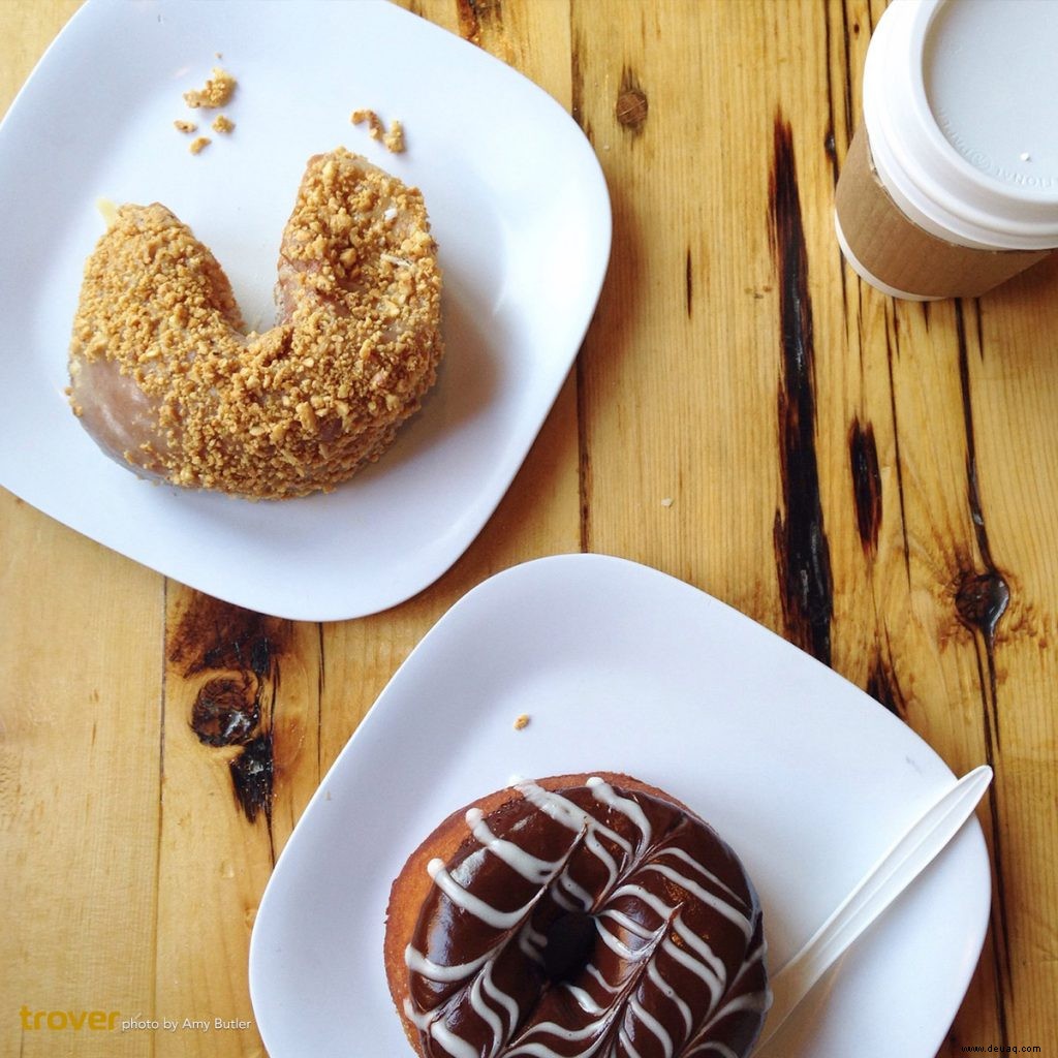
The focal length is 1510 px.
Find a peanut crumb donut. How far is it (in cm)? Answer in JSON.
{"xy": [273, 377], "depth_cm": 37.0}
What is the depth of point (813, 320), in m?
0.405
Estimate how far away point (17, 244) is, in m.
0.396
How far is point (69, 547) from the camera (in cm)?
40.1
